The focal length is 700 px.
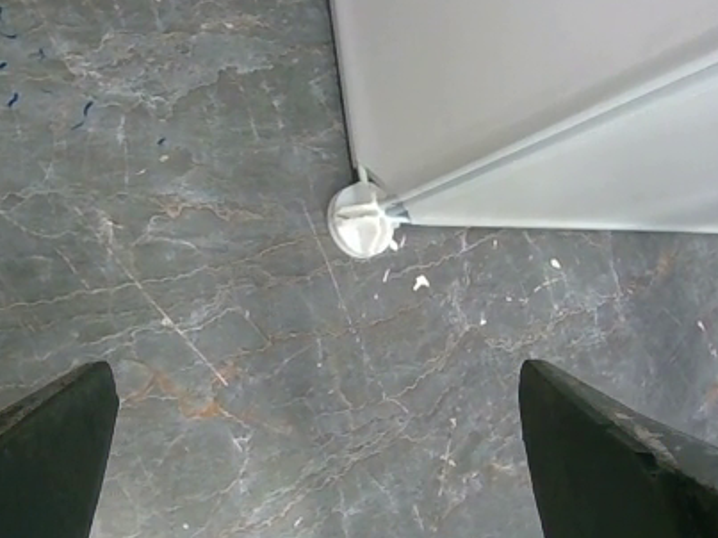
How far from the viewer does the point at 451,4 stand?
0.951 ft

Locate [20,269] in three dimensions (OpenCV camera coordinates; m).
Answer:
(-0.123, 0.000, 0.246)

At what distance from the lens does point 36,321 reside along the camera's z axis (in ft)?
0.805

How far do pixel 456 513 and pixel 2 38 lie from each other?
0.955 ft

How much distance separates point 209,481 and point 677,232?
40.2 cm

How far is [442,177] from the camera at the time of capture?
294 millimetres

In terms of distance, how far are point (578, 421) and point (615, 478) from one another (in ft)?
0.049

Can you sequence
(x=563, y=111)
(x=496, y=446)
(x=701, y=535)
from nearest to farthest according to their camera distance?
(x=701, y=535) < (x=563, y=111) < (x=496, y=446)

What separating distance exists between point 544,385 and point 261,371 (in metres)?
0.184

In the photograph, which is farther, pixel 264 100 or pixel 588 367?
pixel 588 367

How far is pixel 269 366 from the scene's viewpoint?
298 mm

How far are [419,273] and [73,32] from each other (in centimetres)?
19.5

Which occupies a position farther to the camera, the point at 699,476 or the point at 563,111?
the point at 563,111

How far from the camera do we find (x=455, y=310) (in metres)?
0.371

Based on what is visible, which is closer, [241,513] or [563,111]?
[563,111]

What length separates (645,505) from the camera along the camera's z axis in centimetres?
8.7

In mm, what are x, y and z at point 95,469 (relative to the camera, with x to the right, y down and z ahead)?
(-52, 40, 134)

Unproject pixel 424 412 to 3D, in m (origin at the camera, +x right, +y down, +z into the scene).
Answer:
(0.032, 0.071, 0.344)

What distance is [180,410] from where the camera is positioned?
10.65 inches

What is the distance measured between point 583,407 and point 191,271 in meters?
0.205

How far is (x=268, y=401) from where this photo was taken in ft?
0.965

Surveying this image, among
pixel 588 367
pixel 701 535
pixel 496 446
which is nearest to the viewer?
pixel 701 535

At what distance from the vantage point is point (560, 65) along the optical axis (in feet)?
0.811
